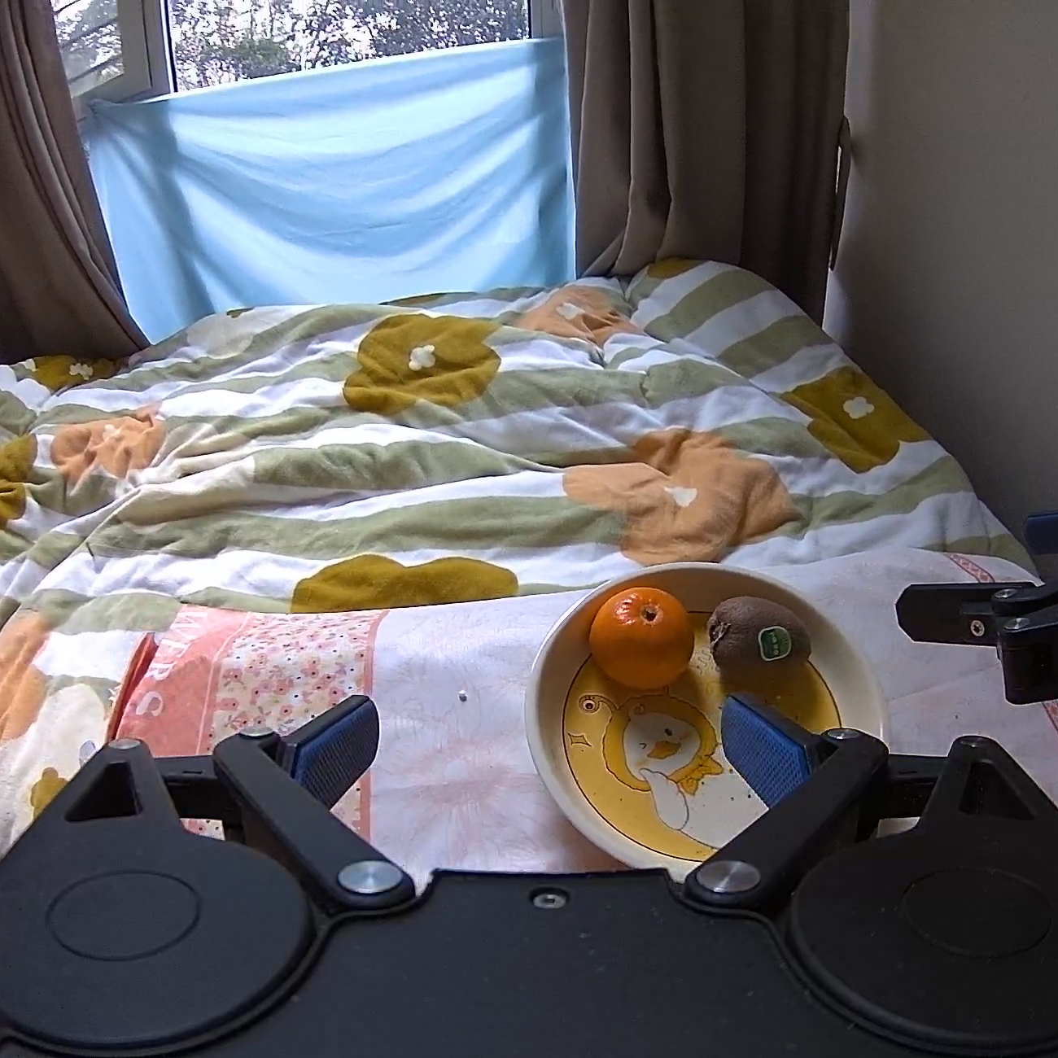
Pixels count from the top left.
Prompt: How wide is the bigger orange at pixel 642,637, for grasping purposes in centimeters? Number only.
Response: 5.6

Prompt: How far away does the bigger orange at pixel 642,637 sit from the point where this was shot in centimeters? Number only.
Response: 31.5

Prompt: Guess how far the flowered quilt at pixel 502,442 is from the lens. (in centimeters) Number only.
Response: 80.4

